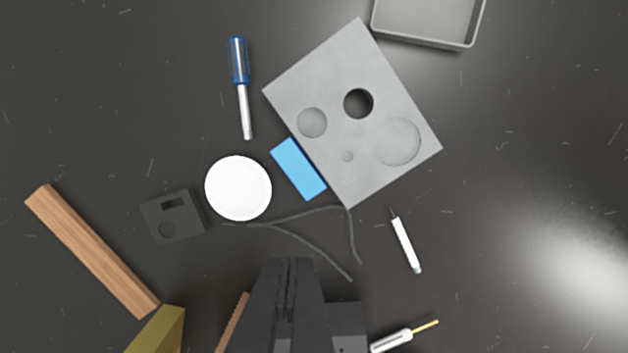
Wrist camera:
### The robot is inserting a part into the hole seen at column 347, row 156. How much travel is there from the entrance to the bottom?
0.3 cm

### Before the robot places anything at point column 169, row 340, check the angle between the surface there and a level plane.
90 degrees

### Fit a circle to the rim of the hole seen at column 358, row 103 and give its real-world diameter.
3.0 cm

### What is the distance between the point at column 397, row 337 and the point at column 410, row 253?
11.4 cm

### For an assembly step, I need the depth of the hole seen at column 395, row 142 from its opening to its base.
0.3 cm

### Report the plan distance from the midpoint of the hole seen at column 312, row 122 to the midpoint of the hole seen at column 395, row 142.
8.6 cm

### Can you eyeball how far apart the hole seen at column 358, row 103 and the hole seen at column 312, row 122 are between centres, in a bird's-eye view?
4.9 cm

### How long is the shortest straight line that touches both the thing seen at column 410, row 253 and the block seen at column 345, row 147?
3.4 cm

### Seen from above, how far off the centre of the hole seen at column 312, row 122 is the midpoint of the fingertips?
4.1 cm

